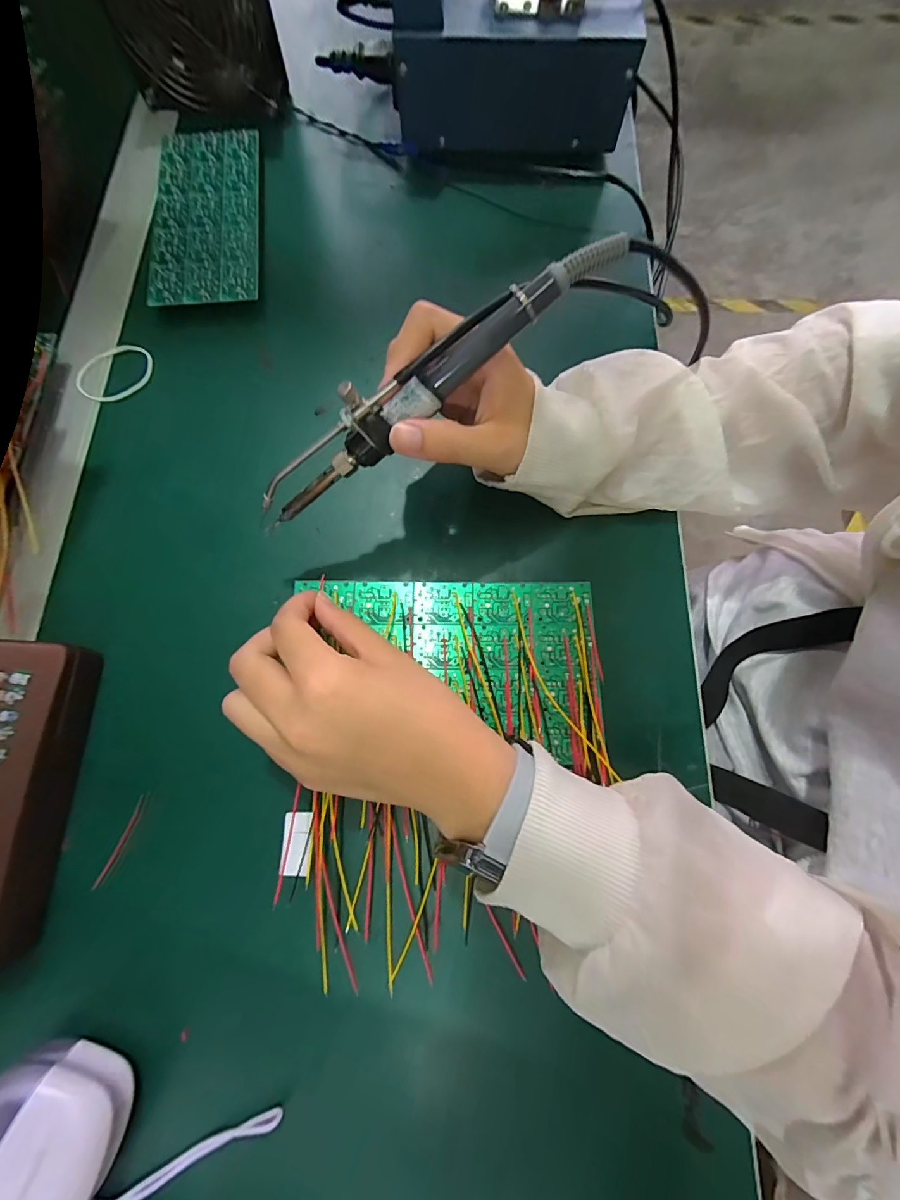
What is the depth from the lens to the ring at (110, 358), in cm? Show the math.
Edge pixels: (77, 391), (153, 358)
Real span across the line of sight: about 5.9 cm
Apparent span = sqrt((153 - 77)^2 + (391 - 358)^2) = 83 px
Focal length: about 440 px
Distance from the camera = focal length * real span / apparent span = 440 * 5.9 / 83 = 31.3 cm
